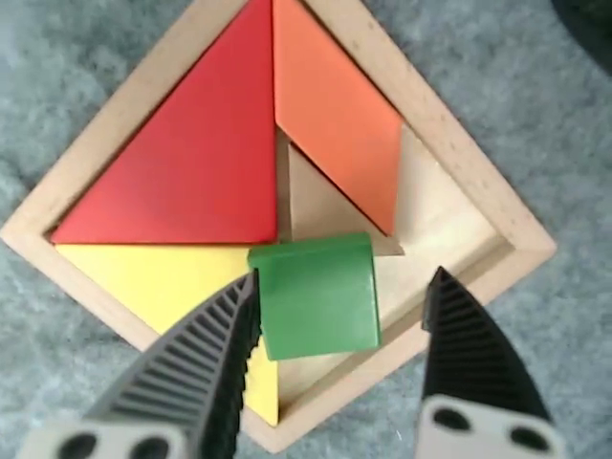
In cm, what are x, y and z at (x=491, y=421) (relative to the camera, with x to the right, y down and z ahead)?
(3.2, 3.2, 7.2)

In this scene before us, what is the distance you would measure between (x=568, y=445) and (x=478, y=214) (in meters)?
0.11

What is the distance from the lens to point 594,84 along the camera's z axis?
0.361 ft

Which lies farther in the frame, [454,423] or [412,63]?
[412,63]

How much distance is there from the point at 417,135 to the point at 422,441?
0.07m

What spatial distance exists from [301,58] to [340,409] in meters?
0.12

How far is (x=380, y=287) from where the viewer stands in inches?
5.24

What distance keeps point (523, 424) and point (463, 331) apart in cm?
2.5

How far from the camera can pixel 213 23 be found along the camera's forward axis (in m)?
0.10

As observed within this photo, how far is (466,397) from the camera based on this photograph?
7.9 cm

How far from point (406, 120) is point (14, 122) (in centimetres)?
10.4

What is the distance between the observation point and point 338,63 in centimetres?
10.3

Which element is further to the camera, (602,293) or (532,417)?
(602,293)

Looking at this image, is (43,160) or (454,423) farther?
(43,160)

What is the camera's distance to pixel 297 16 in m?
0.10

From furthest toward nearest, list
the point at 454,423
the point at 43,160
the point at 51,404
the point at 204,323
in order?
the point at 51,404
the point at 43,160
the point at 204,323
the point at 454,423

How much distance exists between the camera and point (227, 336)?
0.10 m

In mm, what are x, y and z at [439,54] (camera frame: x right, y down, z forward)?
(36, -42, 109)

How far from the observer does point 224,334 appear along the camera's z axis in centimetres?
9.6

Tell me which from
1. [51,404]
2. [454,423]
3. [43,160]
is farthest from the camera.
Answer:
[51,404]

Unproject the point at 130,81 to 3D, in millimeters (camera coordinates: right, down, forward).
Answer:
(-40, -34, 105)

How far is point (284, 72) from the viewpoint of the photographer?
0.338 ft

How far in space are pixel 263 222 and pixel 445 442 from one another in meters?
0.07
